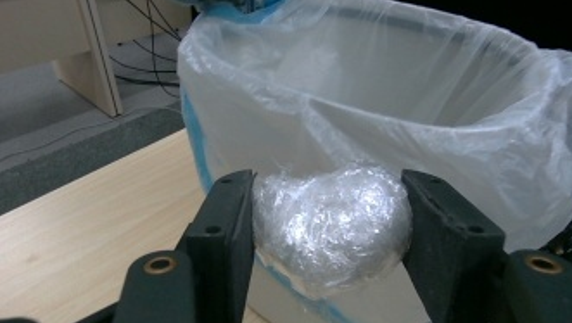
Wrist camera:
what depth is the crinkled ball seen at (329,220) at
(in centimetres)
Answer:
8.7 cm
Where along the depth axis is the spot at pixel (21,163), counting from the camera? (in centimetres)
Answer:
145.5 cm
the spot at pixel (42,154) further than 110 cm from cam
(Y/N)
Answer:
Y
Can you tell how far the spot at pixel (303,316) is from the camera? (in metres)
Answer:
0.301 m
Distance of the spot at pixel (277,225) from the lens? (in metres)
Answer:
0.089 m
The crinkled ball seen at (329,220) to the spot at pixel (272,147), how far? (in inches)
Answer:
4.1 in
